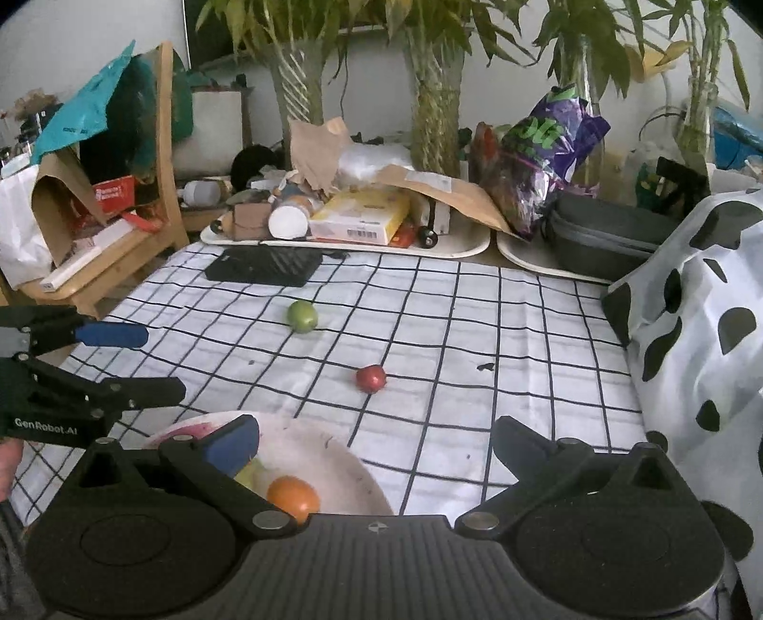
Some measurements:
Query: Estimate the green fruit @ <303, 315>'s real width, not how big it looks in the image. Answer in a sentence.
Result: From the image, the width of the green fruit @ <303, 315> is estimated at 2.7 centimeters.
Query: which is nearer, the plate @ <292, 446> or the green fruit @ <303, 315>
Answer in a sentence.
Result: Of the plate @ <292, 446> and the green fruit @ <303, 315>, nearest the camera position is the plate.
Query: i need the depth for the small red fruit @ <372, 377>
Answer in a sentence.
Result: As far as I can tell, the small red fruit @ <372, 377> is 26.0 centimeters from the camera.
